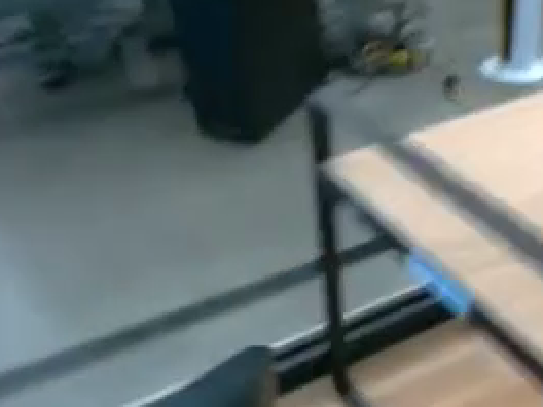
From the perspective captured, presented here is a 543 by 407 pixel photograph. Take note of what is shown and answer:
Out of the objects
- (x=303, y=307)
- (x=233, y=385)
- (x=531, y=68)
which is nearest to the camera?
(x=233, y=385)

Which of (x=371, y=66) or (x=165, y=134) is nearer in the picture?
(x=165, y=134)

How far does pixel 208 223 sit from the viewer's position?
82.01 inches

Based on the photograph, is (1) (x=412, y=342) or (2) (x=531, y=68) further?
(2) (x=531, y=68)

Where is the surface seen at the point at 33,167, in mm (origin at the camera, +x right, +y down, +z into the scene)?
(-834, -121, 2571)

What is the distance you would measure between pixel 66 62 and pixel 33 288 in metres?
1.56

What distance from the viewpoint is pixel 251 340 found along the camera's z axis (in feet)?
5.29

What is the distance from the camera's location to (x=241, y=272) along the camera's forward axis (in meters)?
1.84

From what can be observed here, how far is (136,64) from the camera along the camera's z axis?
308.1 centimetres

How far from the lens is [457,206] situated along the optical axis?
27.2 cm

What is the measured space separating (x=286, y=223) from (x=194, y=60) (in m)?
0.75

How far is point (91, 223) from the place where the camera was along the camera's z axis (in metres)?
2.19

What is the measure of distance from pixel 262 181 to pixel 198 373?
0.84 metres

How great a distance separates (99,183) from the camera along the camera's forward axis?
7.844 ft

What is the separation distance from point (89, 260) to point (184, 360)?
561 mm

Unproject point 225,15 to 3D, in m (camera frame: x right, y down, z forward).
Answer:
(-0.136, -0.598, 2.245)

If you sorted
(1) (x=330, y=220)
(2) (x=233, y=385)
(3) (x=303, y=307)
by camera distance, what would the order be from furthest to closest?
1. (3) (x=303, y=307)
2. (1) (x=330, y=220)
3. (2) (x=233, y=385)

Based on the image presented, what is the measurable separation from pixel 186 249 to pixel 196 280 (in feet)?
0.52

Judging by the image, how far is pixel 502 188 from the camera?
0.914 ft

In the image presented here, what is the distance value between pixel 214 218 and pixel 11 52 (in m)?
1.45

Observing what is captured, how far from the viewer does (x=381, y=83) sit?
9.202ft

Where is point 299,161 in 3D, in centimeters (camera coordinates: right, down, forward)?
(10.2, -14.1, 231.4)

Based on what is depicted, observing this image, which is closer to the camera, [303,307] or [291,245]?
[303,307]
